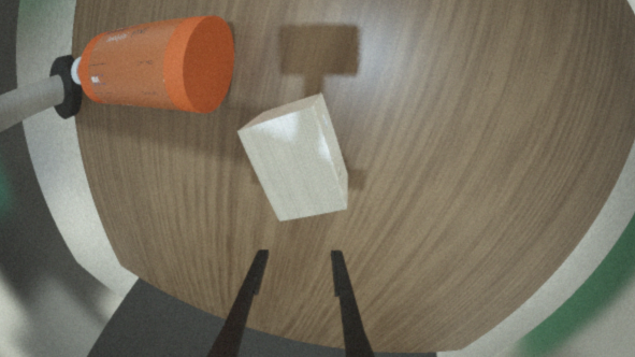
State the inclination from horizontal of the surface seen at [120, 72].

~3°

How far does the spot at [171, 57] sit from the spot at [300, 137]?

~0.089 meters

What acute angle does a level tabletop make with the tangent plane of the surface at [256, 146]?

~0°

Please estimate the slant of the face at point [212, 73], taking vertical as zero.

~0°

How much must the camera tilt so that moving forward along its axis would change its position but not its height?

~60°

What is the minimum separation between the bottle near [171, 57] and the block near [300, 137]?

~0.028 meters

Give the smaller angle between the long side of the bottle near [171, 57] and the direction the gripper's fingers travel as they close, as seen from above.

~8°

